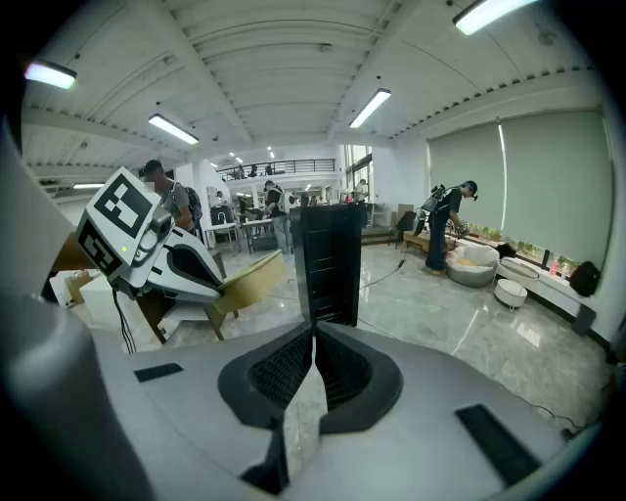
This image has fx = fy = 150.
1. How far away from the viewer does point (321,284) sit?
53 in
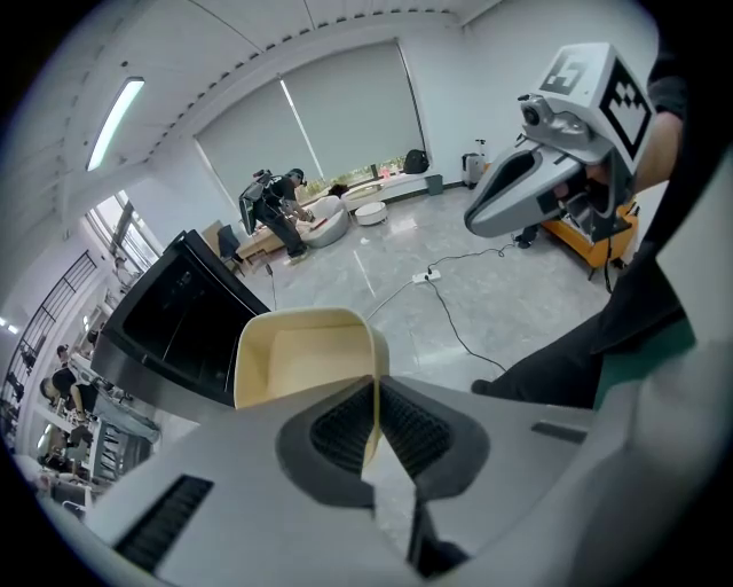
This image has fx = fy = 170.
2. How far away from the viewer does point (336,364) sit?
6 in
